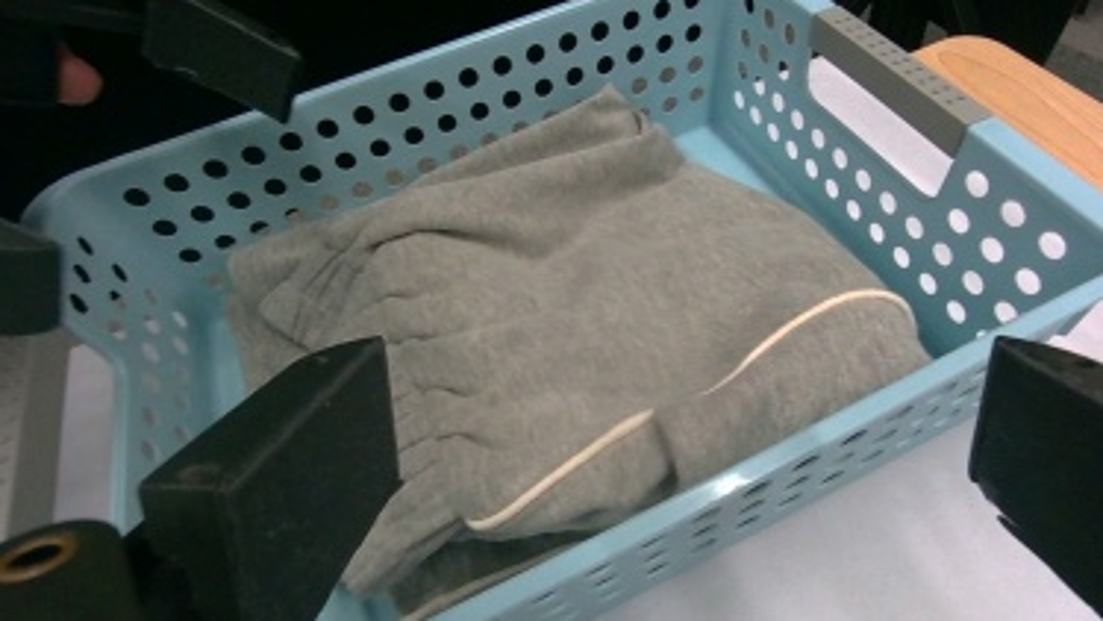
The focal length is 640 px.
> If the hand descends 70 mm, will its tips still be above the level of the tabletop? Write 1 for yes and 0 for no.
1
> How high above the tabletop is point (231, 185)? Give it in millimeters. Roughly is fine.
58 mm
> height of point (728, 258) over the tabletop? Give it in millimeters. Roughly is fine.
35 mm
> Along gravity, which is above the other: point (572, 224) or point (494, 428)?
Point (494, 428)
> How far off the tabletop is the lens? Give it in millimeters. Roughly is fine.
213 mm
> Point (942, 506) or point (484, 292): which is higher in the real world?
Point (484, 292)
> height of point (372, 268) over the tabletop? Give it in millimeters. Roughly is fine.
46 mm
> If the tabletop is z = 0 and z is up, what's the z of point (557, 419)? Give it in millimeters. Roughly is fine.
48 mm
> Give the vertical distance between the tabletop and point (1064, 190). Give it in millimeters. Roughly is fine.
81 mm
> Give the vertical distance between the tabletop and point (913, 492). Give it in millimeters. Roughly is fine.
0 mm
